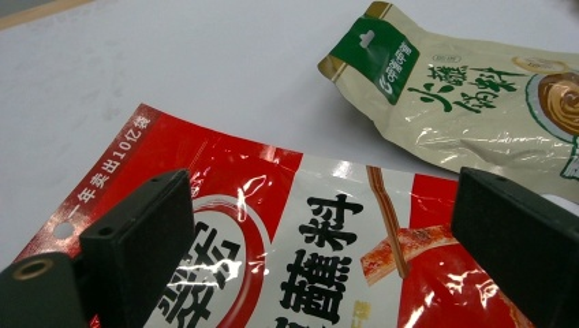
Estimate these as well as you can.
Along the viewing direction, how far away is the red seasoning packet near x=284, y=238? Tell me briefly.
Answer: The camera is 13.8cm from the red seasoning packet near x=284, y=238.
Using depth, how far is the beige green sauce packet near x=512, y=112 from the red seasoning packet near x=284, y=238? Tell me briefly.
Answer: Close to 13.7cm.
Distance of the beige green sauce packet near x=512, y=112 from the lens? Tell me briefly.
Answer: It's about 15.7cm away.
